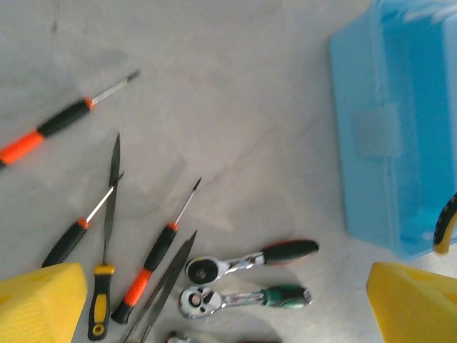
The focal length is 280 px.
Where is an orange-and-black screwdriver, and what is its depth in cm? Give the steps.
Position in the image: (119, 316)
Endpoints: (117, 321), (199, 178)
Size in the image = sqrt((199 - 117)**2 + (321 - 178)**2) = 165 px
Real size ~ 14.4 cm
Depth = focal length * real size / size in the image = 280 * 14.4 / 165 = 24.4 cm
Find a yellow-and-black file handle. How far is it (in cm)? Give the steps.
Position in the image: (98, 314)
Endpoints: (92, 302), (109, 303)
Size in the image = sqrt((109 - 92)**2 + (303 - 302)**2) = 17 px
Real size ~ 1.4 cm
Depth = focal length * real size / size in the image = 280 * 1.4 / 17 = 23.1 cm
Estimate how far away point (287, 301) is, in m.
0.291
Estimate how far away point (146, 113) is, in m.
0.256
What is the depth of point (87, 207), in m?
0.238
